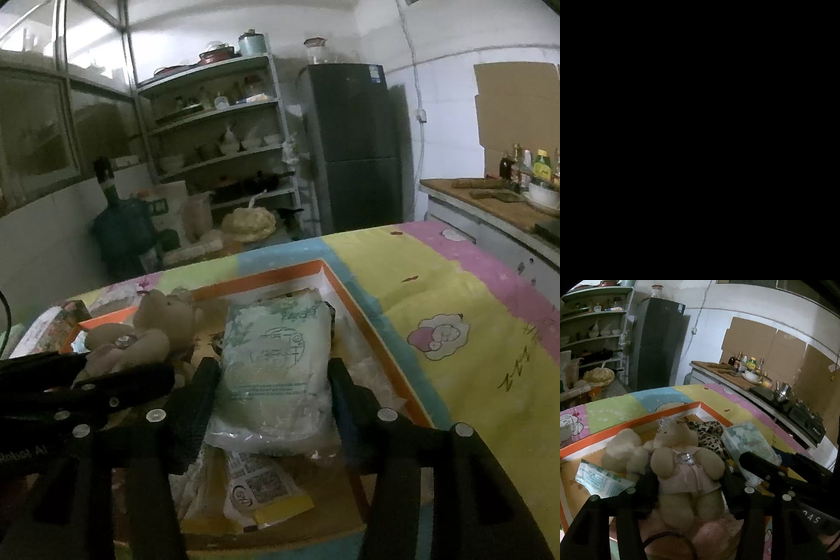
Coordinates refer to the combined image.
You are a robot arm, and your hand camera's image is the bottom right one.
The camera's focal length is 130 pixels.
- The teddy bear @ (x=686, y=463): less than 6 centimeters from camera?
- No
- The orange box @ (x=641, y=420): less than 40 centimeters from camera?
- Yes
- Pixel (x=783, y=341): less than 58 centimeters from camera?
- No
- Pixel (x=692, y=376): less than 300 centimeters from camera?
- Yes
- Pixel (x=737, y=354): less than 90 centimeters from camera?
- No
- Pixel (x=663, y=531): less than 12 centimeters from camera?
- Yes
